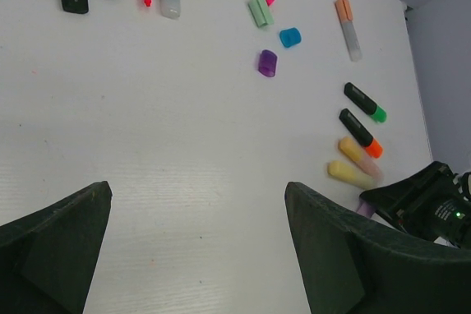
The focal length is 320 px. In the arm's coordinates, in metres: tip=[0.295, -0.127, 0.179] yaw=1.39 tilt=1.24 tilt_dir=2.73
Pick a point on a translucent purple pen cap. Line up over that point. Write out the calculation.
Translucent purple pen cap: pixel (269, 57)
Spot straight below the gripper: (99, 216)
Gap right in the image ≈ 0.204 m
Gap up in the image ≈ 0.220 m
Image right, in the arm's axes = (cos(yaw), sin(yaw)) = (cos(1.39), sin(1.39)) = (0.180, 0.984)
Image up, in the arm's axes = (-sin(yaw), cos(yaw)) = (-0.984, 0.180)
Move = gap right * image right + gap up * image up = 0.204 * (0.180, 0.984) + 0.220 * (-0.984, 0.180) = (-0.180, 0.240) m
Target = tip + move = (0.295, -0.127) + (-0.180, 0.240) = (0.115, 0.113) m
Distance to move = sqrt((-0.180)^2 + 0.240^2) = 0.300 m
Lined up before moving (within 0.02 m)? 0.300 >= 0.02, so no
